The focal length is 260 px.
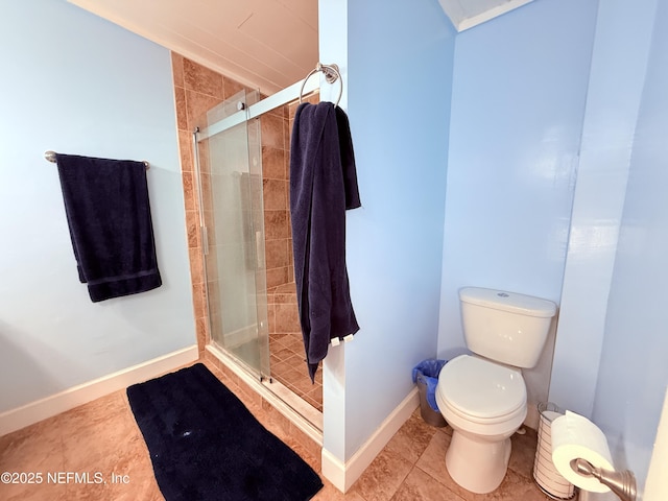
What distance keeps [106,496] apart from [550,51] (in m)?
2.84

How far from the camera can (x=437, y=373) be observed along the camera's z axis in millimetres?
1594

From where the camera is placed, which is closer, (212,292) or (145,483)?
(145,483)

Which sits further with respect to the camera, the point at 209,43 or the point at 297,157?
the point at 209,43

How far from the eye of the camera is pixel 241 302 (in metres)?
1.90

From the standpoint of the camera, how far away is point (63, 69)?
1.40 meters

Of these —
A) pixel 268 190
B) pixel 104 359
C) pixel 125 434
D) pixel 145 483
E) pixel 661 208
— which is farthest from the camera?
pixel 268 190

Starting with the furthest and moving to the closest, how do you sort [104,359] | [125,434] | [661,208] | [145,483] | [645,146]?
1. [104,359]
2. [125,434]
3. [145,483]
4. [645,146]
5. [661,208]

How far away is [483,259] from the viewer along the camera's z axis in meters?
1.51

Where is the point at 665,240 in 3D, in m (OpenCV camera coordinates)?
(0.78, -0.02, 0.61)

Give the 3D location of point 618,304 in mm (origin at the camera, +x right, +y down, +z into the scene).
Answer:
(1058, 200, 972)

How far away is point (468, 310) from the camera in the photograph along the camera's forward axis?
4.68 ft

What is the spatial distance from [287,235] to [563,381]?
222cm

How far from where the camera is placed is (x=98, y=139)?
1542 mm

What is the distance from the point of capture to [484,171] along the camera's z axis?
146 cm

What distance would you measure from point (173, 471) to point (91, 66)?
7.17 feet

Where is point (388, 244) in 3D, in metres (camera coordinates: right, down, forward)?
(0.25, -0.03, 1.22)

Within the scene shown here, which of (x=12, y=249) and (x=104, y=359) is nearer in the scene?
(x=12, y=249)

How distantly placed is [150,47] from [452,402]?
8.51 ft

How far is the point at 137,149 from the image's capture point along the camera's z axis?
1.68m

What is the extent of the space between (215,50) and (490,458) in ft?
8.94

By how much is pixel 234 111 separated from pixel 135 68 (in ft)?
2.28

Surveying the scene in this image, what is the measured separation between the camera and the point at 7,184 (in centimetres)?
131
